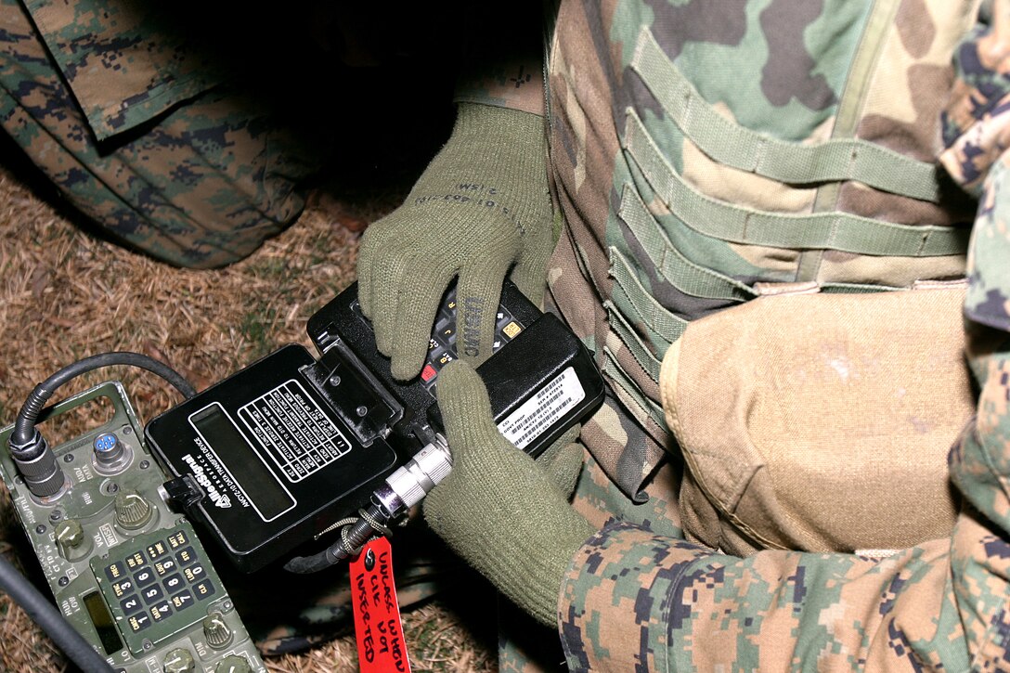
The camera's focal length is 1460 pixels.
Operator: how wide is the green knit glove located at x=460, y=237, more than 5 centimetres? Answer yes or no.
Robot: yes
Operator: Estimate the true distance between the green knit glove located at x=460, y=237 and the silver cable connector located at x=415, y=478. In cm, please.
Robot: roughly 17.0 centimetres
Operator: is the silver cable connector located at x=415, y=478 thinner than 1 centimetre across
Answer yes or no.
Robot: no
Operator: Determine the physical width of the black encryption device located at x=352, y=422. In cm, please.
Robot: roughly 13.4 centimetres
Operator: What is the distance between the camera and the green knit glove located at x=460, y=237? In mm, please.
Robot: roughly 955 millimetres
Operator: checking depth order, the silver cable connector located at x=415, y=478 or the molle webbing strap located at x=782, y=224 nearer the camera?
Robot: the molle webbing strap
